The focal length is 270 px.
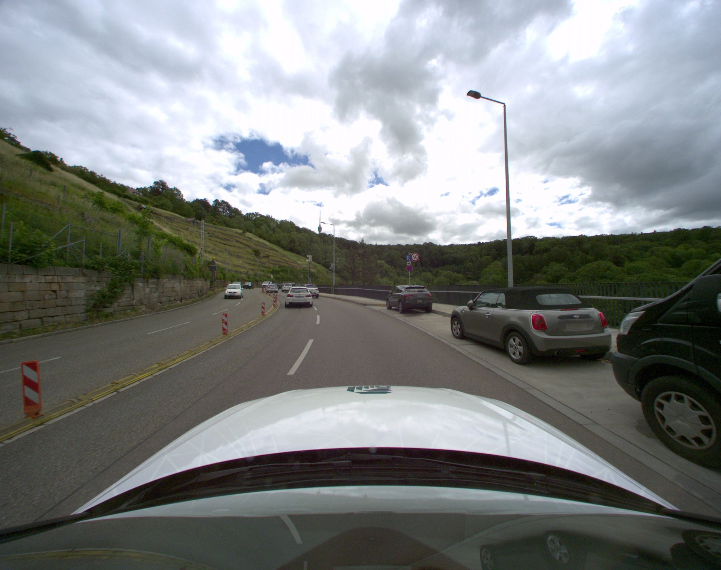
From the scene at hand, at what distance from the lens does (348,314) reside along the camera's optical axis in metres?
13.6

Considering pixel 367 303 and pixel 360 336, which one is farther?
pixel 367 303

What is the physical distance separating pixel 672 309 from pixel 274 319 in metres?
12.1

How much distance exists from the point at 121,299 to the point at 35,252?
4.26 metres

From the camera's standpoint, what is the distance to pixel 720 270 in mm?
2107

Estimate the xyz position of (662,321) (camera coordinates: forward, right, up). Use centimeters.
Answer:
(246, 271, -34)

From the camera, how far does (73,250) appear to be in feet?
36.2

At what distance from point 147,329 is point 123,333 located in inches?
37.8

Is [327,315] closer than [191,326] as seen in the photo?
No

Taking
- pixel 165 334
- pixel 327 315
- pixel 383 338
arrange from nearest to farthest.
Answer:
pixel 383 338
pixel 165 334
pixel 327 315

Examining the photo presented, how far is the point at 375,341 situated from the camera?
23.8ft

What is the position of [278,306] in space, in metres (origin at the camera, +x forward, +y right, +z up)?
(19.56, -6.33, -1.64)

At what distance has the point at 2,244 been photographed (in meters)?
8.89

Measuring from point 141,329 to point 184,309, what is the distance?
8.24 metres

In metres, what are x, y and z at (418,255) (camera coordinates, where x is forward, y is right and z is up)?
(18.88, 3.73, 1.92)

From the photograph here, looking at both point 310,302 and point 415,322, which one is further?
point 310,302

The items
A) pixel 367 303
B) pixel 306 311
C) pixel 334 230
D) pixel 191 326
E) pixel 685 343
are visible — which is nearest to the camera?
pixel 685 343

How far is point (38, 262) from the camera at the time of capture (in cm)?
933

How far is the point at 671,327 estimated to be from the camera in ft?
7.72

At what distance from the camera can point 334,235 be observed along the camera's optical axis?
4007 centimetres

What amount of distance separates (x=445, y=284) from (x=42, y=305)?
1916cm

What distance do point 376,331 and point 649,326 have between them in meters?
6.76

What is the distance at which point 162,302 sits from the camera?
16.8 m
